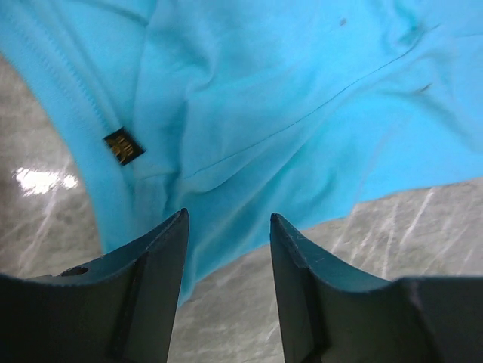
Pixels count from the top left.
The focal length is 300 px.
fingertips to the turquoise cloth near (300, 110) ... 8.7 cm.
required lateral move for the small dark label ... Left.
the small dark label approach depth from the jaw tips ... 2.9 cm.
